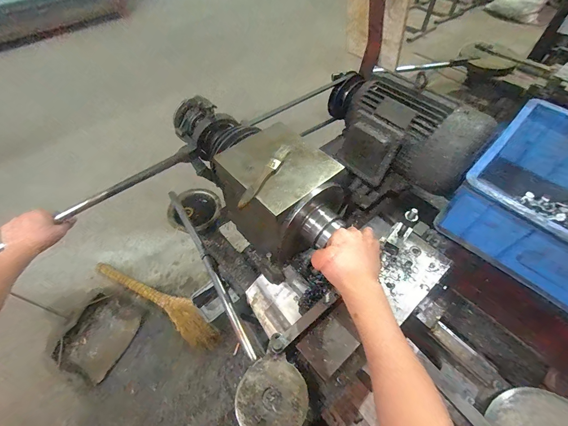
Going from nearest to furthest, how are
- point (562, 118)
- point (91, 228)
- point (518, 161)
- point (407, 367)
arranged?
point (407, 367)
point (562, 118)
point (518, 161)
point (91, 228)

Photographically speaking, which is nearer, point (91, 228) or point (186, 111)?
point (186, 111)

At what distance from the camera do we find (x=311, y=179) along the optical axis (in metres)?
0.477

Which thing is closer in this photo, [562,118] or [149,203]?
[562,118]

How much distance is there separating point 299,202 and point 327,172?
0.081m

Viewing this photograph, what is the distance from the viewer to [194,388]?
1.172 meters

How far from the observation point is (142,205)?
5.369ft

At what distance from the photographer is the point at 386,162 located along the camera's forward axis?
63.1 cm

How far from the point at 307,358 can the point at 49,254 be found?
57.32 inches

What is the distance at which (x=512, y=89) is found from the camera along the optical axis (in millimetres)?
1079

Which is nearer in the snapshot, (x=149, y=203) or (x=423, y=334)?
(x=423, y=334)

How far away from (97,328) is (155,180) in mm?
775

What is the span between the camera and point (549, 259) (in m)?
0.466

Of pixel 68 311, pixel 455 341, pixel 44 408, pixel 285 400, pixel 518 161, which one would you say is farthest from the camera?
pixel 68 311

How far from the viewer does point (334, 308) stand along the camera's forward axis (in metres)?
0.474

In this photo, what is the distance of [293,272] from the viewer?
56.6 cm

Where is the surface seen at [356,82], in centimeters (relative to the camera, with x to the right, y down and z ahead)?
(18.7, -33.5, 74.1)

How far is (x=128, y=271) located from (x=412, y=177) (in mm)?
1421

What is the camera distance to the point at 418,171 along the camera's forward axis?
65.1 centimetres

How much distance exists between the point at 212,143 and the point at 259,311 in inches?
15.25

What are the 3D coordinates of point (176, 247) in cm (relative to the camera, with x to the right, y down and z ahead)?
(-58.5, 18.9, 157.5)

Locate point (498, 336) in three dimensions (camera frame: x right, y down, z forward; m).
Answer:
(0.447, 0.258, 0.604)

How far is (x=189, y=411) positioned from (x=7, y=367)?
28.51 inches
